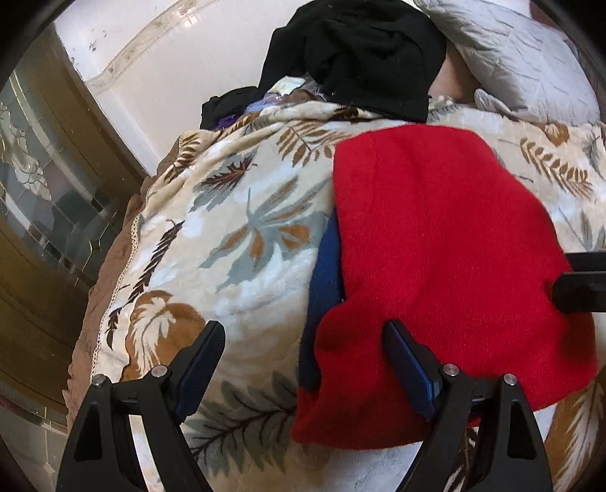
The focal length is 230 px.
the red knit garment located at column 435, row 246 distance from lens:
11 centimetres
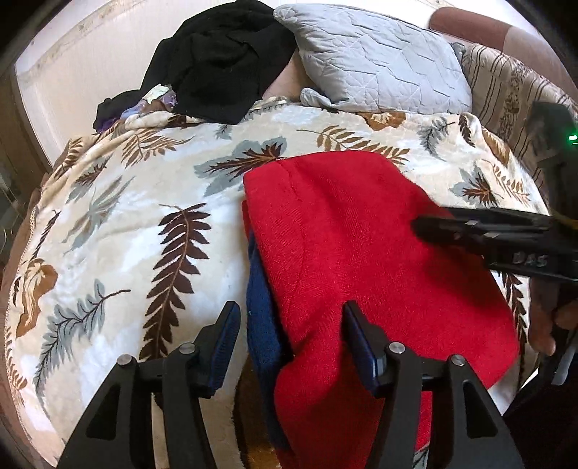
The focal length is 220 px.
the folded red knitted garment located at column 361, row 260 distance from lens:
12 centimetres
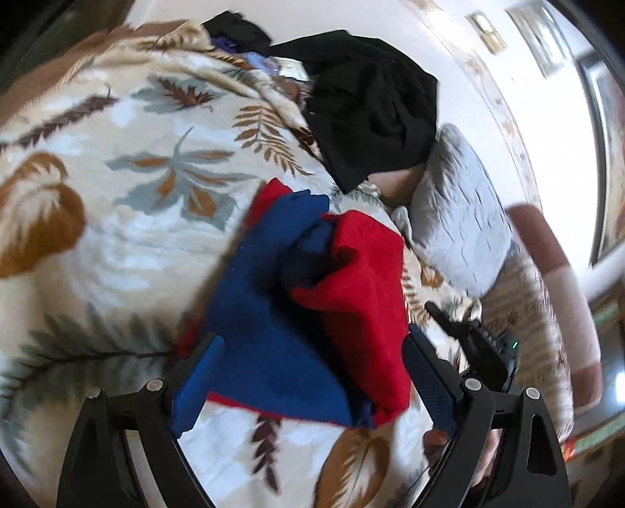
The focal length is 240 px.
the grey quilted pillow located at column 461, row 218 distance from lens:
51 centimetres
